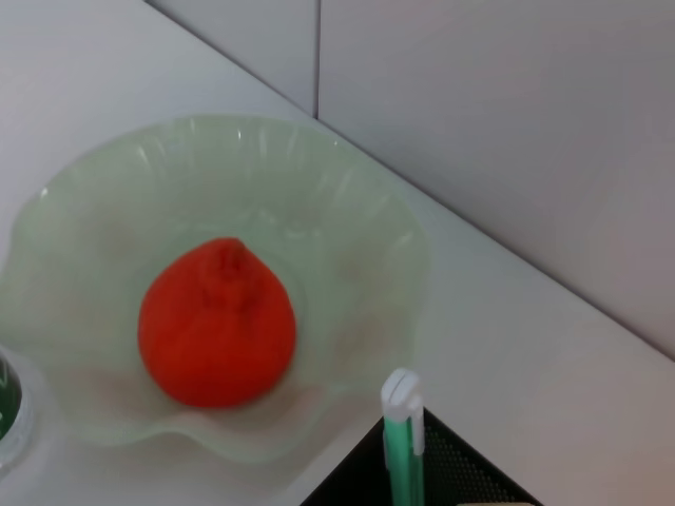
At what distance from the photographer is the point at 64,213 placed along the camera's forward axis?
34.9 centimetres

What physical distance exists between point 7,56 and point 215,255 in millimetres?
322

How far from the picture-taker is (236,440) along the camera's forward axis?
0.949 ft

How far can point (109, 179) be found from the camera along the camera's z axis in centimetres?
36.5

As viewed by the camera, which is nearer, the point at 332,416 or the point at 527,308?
the point at 332,416

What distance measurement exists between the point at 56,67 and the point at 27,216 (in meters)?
0.211

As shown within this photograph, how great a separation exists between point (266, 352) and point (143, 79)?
11.27 inches

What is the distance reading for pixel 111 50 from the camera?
0.517m

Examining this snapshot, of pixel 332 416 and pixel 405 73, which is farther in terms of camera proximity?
pixel 405 73

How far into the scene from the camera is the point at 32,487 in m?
0.306

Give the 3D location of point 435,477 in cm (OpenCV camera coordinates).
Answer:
(3.2, 7.8, 22.6)

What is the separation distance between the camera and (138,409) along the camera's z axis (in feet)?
1.057

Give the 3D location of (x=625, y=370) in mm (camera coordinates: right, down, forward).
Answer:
(159, 66, 366)

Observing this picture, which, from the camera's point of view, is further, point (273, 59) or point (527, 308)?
point (273, 59)

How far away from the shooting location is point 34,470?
0.311 meters

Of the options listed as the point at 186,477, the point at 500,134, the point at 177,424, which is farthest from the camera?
the point at 500,134

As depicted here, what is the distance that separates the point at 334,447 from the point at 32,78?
14.46 inches

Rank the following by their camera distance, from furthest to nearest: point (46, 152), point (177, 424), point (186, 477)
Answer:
point (46, 152), point (186, 477), point (177, 424)

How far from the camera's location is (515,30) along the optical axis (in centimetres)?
32.1

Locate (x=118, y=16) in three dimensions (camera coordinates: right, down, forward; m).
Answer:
(-0.192, -0.202, 0.546)

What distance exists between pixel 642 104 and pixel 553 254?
4.67 inches

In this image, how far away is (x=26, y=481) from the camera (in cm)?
30.8

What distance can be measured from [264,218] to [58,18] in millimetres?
290
